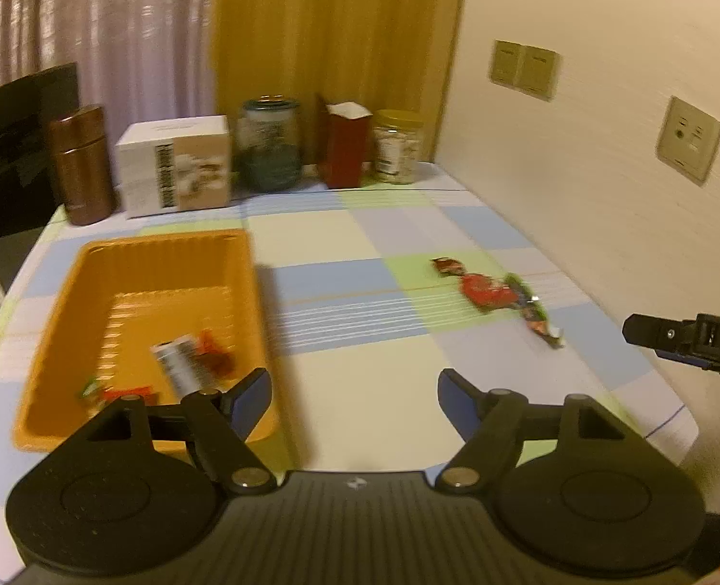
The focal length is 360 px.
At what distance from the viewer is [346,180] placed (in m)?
0.640

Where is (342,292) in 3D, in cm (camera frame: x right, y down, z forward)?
(-2.0, 0.0, 42.5)

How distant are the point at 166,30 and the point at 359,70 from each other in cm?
97.8

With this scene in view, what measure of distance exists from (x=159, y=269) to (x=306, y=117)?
0.454 metres

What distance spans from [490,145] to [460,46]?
0.254m

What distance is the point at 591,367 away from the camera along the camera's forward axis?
0.363 m

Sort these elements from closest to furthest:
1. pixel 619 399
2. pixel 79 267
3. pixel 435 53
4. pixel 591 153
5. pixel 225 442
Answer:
pixel 225 442
pixel 79 267
pixel 619 399
pixel 591 153
pixel 435 53

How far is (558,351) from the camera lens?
38.1 cm

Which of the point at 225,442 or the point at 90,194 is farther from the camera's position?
the point at 90,194

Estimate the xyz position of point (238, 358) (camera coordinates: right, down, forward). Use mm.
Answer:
(-111, 60, 311)

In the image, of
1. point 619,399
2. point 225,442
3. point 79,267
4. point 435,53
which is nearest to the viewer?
point 225,442

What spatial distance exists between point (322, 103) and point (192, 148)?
243 millimetres

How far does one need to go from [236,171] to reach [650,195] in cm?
68.0

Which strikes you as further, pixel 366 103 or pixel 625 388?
pixel 366 103

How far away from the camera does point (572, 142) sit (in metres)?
0.454

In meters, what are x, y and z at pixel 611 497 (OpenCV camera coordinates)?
(0.046, 0.038, 0.045)

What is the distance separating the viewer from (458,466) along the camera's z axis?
64 millimetres

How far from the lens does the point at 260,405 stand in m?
0.123

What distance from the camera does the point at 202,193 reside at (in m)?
0.528

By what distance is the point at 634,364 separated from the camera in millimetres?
368

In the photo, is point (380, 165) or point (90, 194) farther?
point (380, 165)

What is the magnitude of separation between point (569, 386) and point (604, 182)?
30.3cm

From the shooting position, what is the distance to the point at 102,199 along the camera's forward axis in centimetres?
47.7
